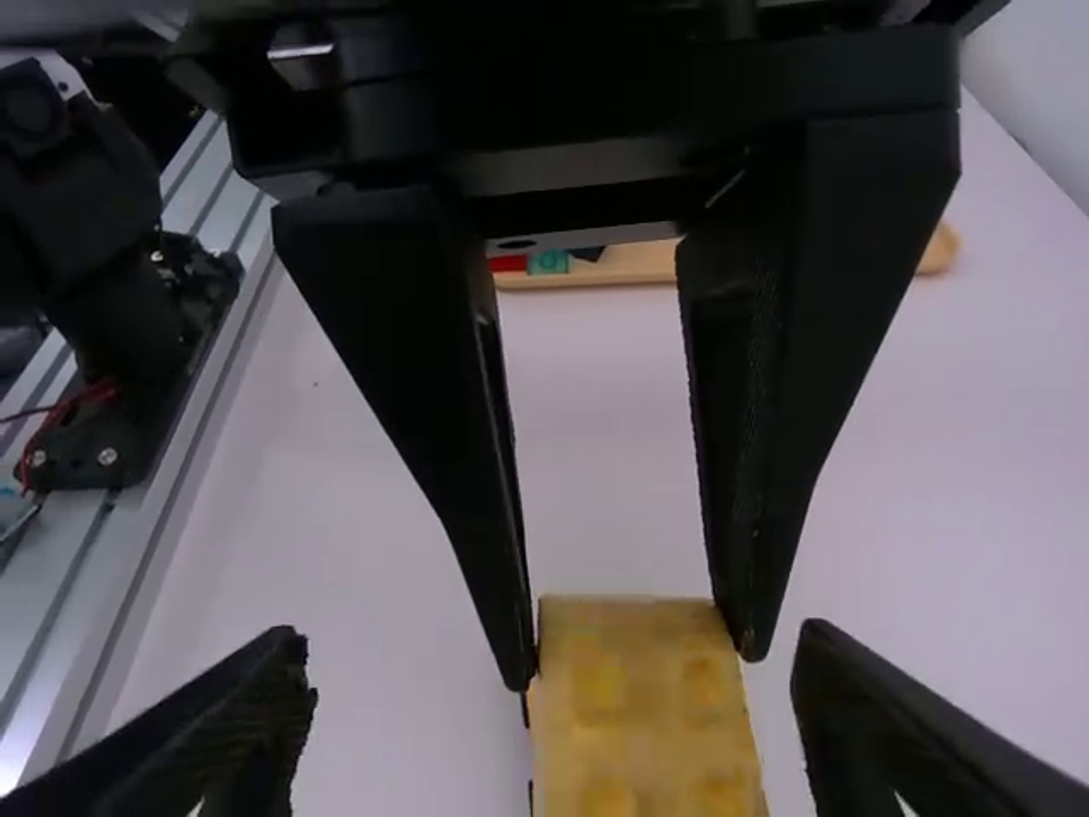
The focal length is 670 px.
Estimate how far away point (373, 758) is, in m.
0.30
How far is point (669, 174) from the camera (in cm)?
9.0
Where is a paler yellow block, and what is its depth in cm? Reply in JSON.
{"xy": [640, 731], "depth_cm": 9.7}
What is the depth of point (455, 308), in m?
0.08
